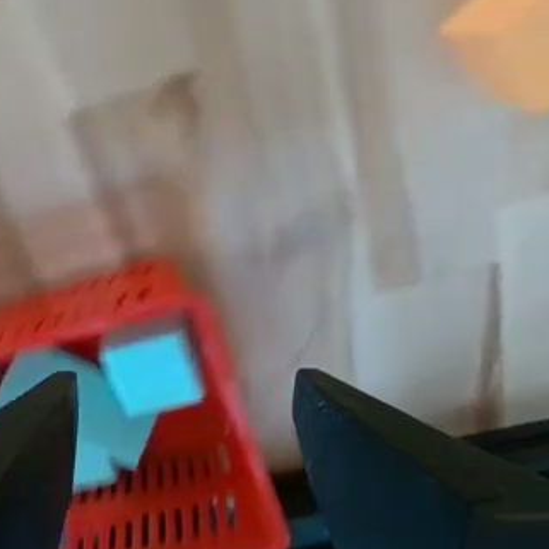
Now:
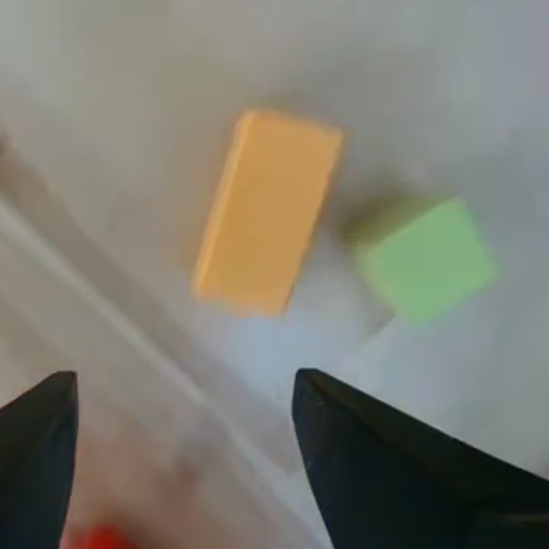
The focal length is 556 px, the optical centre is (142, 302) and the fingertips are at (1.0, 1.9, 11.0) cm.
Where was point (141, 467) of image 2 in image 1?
[244, 218]
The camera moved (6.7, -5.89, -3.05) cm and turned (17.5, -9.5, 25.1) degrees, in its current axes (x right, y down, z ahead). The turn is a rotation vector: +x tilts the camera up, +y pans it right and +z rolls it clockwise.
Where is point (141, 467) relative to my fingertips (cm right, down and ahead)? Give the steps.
In image 1: (244, 218)
Lens distortion: small
Corrected for the turn = (244, 218) rotated by (-17.5, 9.5, -25.1) degrees = (329, 327)
Disparity in x = 329 - 141 = 188 px
Pixels from centre = 329 - 142 = 187 px
Depth = (focal length · move right - pixels from centre · move ahead) / disparity = (556 · 6.7 - 187 · (-3.05)) / 188 = (3725.2 - (-570.35)) / 188 = 4295.55 / 188 = 22.8 cm
Right of the camera = (x - centre x) · depth / focal length = (141 - 142) · 22.8 / 556 = 0.0 cm
Down from the camera = (y - centre y) · depth / focal length = (467 - 302) · 22.8 / 556 = 6.8 cm
From the fingertips = (right, down, depth) - fingertips = (0.0, 6.8, 22.8) - (1.0, 1.9, 11.0) = (-1.0, 4.9, 11.8) cm
Between the fingers? no
